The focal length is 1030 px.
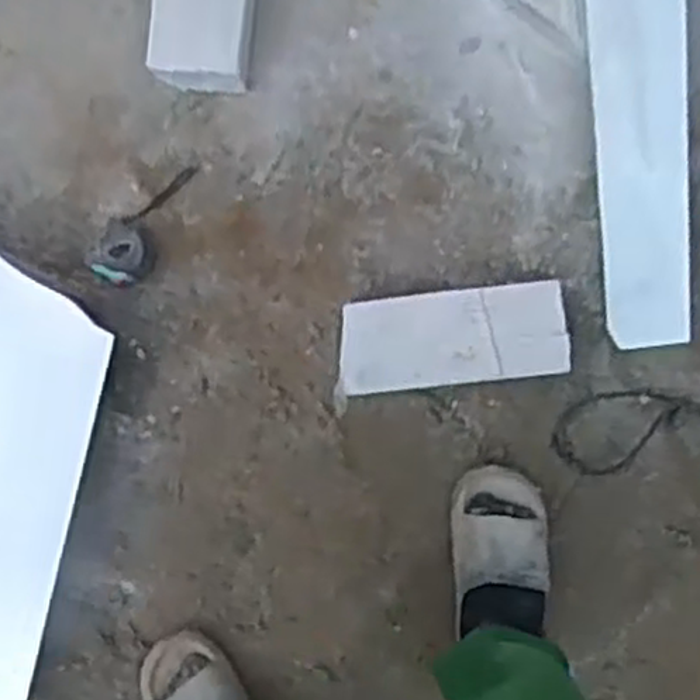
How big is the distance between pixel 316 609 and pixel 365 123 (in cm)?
63.1

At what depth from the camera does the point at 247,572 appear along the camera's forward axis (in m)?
1.332

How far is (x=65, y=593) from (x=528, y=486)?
0.618m

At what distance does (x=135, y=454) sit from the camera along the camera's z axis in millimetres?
1334

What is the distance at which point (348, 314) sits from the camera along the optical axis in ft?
4.223

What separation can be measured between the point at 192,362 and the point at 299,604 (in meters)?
0.346

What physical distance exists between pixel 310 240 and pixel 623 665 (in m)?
0.704

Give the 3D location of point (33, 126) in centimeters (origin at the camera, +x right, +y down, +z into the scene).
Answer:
(-41.4, -28.2, 142.1)

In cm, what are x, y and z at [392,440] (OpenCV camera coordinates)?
(5.5, 12.1, 133.3)

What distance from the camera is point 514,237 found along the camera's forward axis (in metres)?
1.365

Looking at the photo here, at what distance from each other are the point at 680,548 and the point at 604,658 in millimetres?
180

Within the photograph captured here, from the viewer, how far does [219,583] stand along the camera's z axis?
4.439 feet

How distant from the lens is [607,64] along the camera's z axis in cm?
130.1

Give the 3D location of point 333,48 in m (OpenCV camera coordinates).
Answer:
(-0.021, -0.373, 1.396)

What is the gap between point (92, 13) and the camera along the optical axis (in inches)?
56.57

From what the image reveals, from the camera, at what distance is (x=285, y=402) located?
4.421ft

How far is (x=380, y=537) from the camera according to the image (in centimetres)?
132.8

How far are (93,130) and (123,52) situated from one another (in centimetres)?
10.6
